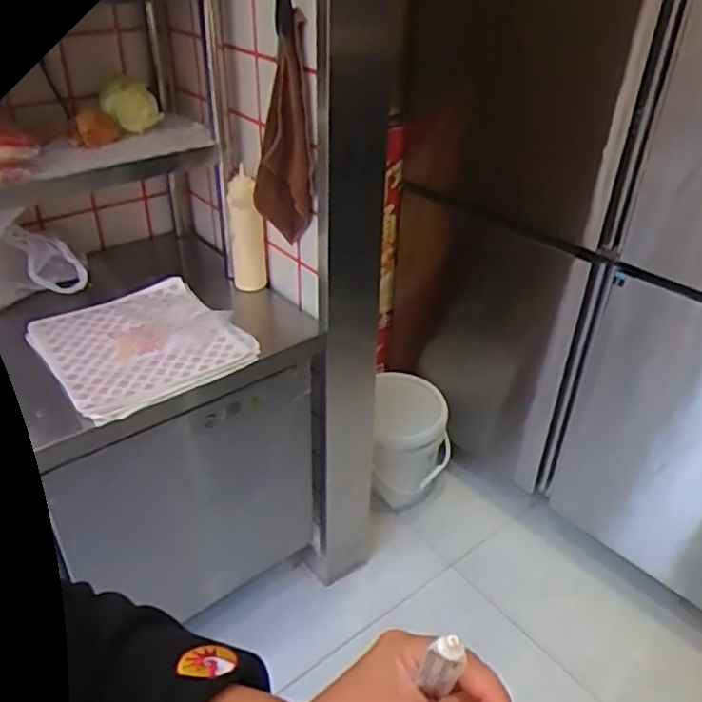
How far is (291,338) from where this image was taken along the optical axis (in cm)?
121.0

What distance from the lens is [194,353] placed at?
3.715ft

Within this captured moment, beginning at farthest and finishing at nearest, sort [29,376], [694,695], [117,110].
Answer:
[694,695]
[117,110]
[29,376]

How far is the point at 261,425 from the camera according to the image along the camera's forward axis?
129.5 centimetres

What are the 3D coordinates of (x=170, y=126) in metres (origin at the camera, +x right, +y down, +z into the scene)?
(-0.369, -0.459, 1.311)

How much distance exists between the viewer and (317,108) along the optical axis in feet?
3.952

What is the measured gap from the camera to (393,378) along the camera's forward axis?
185.5 cm

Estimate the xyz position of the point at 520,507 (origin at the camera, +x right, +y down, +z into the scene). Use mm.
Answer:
(483, 445, 1821)

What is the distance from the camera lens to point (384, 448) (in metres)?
1.738

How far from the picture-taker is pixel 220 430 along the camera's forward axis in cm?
120.9

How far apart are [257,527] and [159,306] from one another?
557mm

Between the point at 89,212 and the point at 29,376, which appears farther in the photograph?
the point at 89,212

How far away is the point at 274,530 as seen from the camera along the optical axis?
152.3 cm

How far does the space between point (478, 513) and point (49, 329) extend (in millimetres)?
1239

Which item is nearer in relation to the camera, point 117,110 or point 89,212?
point 117,110

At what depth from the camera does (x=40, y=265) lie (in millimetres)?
1298

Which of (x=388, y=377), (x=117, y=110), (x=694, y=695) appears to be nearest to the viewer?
(x=117, y=110)

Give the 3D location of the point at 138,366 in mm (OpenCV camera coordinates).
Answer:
(-368, 27, 1109)

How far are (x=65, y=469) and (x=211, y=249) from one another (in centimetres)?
69.1

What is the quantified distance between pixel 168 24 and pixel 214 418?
829mm

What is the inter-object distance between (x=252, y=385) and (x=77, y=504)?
355mm

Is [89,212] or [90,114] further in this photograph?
[89,212]

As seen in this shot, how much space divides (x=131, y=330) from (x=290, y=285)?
327 millimetres
